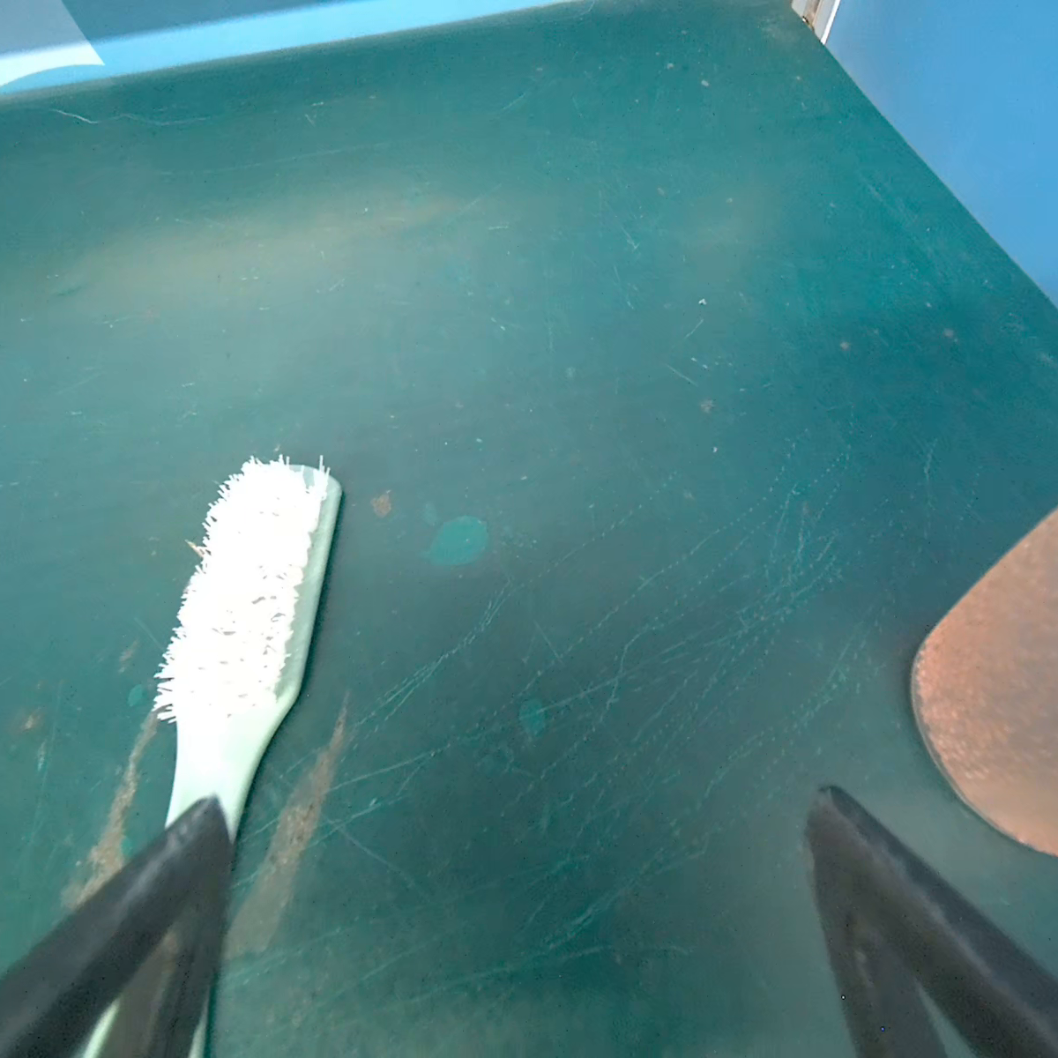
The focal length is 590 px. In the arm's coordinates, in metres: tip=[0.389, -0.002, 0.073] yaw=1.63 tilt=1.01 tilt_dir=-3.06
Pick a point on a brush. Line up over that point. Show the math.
Brush: at (250, 623)
Going straight down, the gripper lands at: (509, 837)
Error right in the image ~ -0.071 m
Error up in the image ~ 0.049 m
Image right, in the arm's axes = (cos(yaw), sin(yaw)) = (cos(1.63), sin(1.63)) = (-0.059, 0.998)
Image up, in the arm's axes = (-sin(yaw), cos(yaw)) = (-0.998, -0.059)
Move = error right * image right + error up * image up = -0.071 * (-0.059, 0.998) + 0.049 * (-0.998, -0.059) = (-0.045, -0.074) m
Target = tip + move = (0.389, -0.002) + (-0.045, -0.074) = (0.344, -0.076) m
Length of the move = sqrt((-0.045)**2 + (-0.074)**2) = 0.087 m
Lined up to begin with (within 0.02 m)? 0.087 >= 0.02, so no
